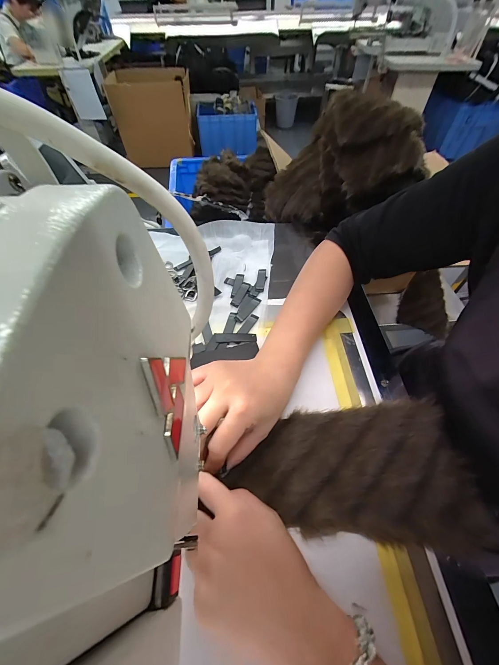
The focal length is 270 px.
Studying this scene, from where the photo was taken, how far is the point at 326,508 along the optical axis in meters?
0.23

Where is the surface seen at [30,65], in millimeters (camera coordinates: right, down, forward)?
(-1378, -1683, 1724)

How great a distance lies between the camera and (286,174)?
522 mm

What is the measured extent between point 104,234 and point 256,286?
0.34 m

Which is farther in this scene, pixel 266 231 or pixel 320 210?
pixel 320 210

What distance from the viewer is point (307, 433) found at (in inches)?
10.62

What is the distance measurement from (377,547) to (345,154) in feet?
1.70

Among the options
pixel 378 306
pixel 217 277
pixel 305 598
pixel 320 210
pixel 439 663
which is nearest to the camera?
pixel 305 598

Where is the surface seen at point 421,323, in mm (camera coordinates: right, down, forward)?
(446, -22, 707)

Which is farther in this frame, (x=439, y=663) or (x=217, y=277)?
(x=217, y=277)

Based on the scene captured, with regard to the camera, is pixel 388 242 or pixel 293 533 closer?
pixel 293 533

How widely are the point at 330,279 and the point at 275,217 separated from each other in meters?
0.27

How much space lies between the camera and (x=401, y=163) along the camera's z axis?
425 millimetres

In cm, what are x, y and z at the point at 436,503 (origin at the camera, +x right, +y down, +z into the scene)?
(16.0, 14.6, 23.4)

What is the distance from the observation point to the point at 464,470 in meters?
0.25

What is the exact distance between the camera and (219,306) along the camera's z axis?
0.38m

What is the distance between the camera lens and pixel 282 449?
259mm

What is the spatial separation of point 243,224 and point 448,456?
0.39 m

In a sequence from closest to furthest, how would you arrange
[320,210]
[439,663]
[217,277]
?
1. [439,663]
2. [217,277]
3. [320,210]

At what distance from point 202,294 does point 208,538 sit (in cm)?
16.8

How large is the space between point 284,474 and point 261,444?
3.2 centimetres

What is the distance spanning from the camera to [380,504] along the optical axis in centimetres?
23.4

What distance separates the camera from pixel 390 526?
0.747ft
